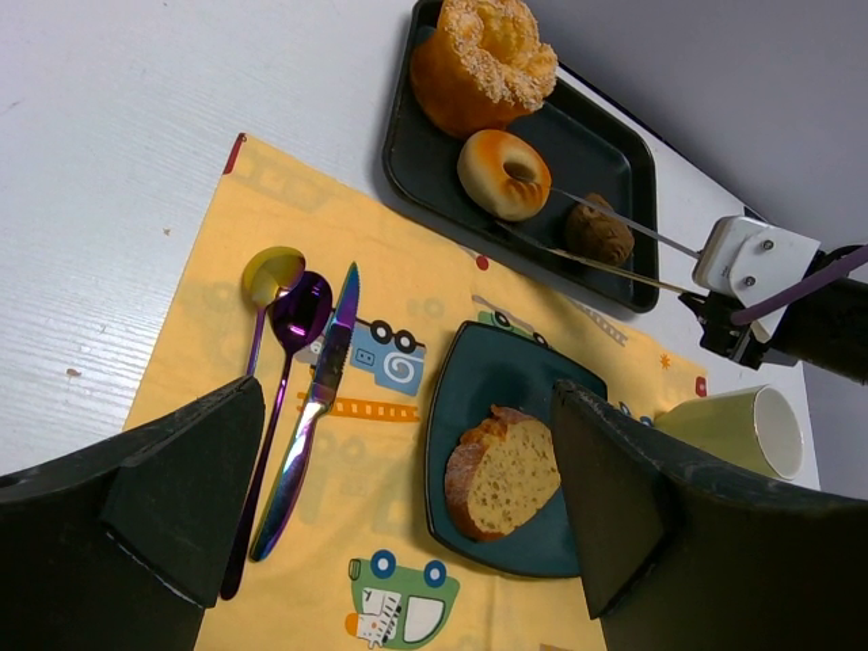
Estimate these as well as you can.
**Question:** What is the Euclidean distance from the gripper fingertips to the donut at (498, 163)?
**Answer:** Roughly 37.5 centimeters

**Question:** Operator question: is the knife at (318, 403) to the gripper's left in this view?
**Answer:** Yep

**Question:** Say the depth of the plate at (498, 366).
**Answer:** Roughly 43.9 centimeters

**Question:** Question for the scene: gripper goes 20 centimeters ahead in its facing direction — is the knife at (318, 403) still beyond it?
**Answer:** Nope

**Question:** In this wrist-cam shot, is the plate at (498, 366) right of the fingers?
**Answer:** Yep

